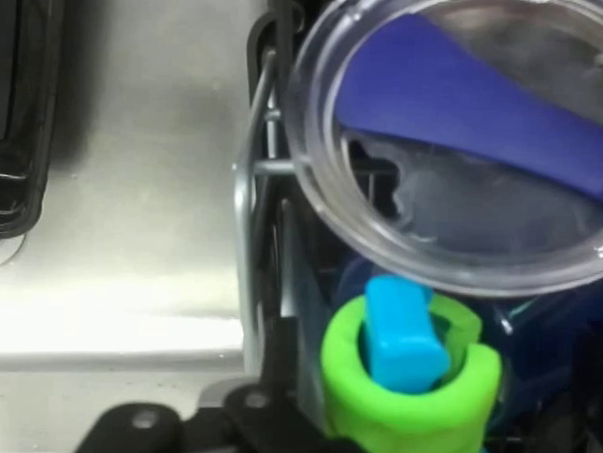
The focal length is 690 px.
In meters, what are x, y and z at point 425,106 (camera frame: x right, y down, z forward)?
(0.028, -0.027, 0.153)

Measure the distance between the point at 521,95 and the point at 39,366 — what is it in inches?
20.45

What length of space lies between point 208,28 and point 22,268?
256 millimetres

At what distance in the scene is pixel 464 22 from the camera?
16.2 centimetres

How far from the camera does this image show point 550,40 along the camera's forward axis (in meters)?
0.16

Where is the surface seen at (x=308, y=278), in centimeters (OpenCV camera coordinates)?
(0.2, 1.6, 20.5)

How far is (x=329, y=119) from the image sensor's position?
15.9 cm

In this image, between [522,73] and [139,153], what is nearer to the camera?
[522,73]

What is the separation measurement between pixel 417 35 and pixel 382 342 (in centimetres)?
7.3

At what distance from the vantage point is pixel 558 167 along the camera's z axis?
140 mm

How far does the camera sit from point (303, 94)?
0.523ft

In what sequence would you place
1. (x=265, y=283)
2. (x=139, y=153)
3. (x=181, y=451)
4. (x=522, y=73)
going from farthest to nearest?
(x=139, y=153) → (x=265, y=283) → (x=522, y=73) → (x=181, y=451)

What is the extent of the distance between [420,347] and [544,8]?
85mm

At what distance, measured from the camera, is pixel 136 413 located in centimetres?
11.2

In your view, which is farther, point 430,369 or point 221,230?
point 221,230

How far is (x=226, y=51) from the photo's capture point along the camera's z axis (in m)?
0.47

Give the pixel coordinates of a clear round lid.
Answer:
[504,257]

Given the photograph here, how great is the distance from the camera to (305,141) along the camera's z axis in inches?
6.21
